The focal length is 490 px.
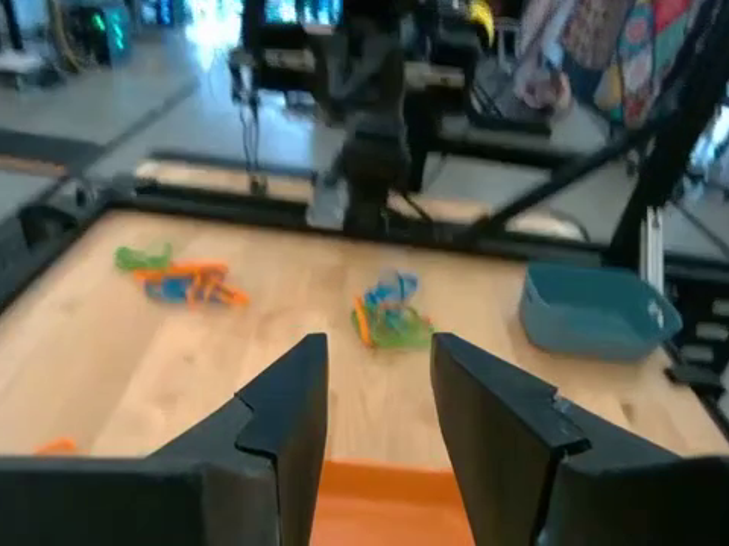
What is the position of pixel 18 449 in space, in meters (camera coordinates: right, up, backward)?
(-0.267, -0.137, -0.359)

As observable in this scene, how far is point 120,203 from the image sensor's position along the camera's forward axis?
67.3 cm

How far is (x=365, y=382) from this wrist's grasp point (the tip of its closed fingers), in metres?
0.375

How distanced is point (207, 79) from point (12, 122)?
168.7cm

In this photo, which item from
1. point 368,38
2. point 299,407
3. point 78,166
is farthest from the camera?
point 78,166

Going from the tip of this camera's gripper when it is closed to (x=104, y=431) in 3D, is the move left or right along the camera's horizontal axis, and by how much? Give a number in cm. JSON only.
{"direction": "left", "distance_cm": 21.6}

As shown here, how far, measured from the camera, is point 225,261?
61.0 cm

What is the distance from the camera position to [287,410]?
0.069 metres

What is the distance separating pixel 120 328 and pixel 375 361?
262 mm

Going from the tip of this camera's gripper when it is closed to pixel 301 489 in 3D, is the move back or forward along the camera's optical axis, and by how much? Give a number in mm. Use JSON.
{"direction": "back", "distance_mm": 36}

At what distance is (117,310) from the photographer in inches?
19.94

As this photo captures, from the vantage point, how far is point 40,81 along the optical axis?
3.725 m

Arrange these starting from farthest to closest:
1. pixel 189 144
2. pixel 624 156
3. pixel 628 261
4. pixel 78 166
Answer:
1. pixel 189 144
2. pixel 78 166
3. pixel 628 261
4. pixel 624 156

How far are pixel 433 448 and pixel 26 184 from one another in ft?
9.214

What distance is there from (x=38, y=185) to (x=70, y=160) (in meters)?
0.327

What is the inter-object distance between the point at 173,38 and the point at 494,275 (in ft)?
18.805

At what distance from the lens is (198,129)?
11.053 feet

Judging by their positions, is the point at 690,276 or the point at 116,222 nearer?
the point at 116,222

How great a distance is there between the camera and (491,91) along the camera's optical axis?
1112mm

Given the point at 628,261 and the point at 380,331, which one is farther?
the point at 628,261

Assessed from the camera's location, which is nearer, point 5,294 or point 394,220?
point 5,294

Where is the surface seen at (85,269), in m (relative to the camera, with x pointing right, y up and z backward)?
(-0.326, 0.004, -0.555)

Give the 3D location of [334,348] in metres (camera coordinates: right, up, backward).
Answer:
(-0.032, -0.078, -0.510)

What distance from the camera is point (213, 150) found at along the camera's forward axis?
3.095 m

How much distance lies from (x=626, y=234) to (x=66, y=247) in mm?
723

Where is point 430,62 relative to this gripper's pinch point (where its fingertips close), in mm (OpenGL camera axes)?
(49, 189, -289)

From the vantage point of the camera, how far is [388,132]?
0.617 m
